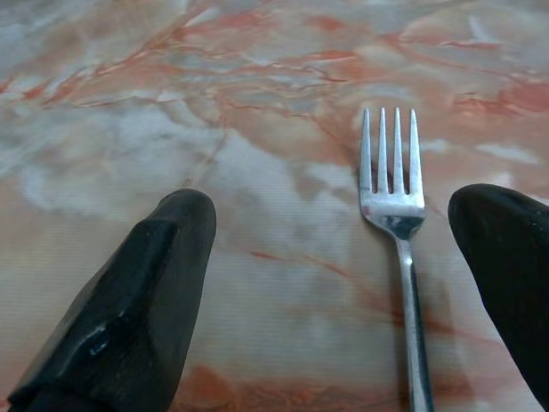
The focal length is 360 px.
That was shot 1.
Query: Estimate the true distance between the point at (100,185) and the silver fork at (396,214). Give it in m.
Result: around 0.113 meters
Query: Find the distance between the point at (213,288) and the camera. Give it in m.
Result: around 0.110 meters
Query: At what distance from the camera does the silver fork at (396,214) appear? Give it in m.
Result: around 0.121 meters
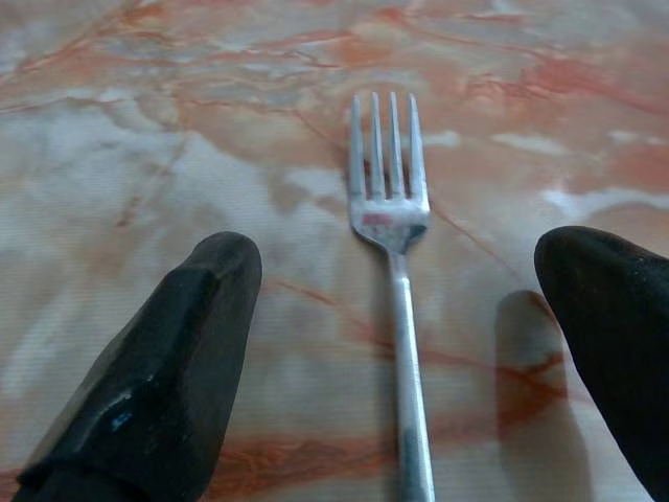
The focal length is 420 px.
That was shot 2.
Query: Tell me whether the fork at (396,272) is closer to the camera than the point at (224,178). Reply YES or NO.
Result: YES
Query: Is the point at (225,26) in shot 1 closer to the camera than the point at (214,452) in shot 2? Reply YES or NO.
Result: NO
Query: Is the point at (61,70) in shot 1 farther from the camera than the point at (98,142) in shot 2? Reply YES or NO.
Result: YES
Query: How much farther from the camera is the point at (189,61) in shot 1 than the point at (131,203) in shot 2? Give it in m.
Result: 0.070 meters
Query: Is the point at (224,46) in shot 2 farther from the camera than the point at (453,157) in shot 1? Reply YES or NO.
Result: YES
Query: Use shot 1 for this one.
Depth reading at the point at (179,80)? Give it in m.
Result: around 0.187 meters
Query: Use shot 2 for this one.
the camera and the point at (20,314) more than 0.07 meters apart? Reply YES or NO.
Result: YES
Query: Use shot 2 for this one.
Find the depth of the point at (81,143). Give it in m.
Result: around 0.146 meters
